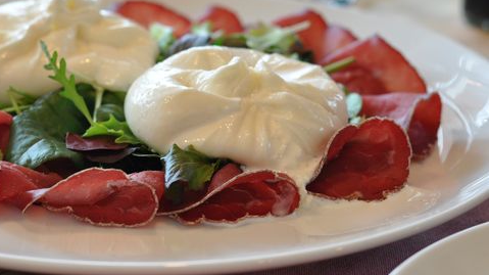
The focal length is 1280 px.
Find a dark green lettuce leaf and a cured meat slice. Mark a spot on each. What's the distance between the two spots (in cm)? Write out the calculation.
Dark green lettuce leaf: pixel (45, 132), depth ≈ 53.8 cm
Cured meat slice: pixel (239, 197), depth ≈ 49.4 cm
Difference in the image plane ≈ 8.3 cm
Depth difference = 53.8 - 49.4 = 4.4 cm
Straight-line distance = √(difference in the image plane² + depth difference²) = √(8.3² + 4.4²) = 9.4 cm
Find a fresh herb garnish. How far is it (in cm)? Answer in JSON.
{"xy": [82, 104], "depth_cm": 54.9}
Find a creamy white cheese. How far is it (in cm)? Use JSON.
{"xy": [239, 108], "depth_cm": 51.6}
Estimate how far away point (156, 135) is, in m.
0.517
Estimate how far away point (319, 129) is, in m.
0.517
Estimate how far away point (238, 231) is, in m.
0.484
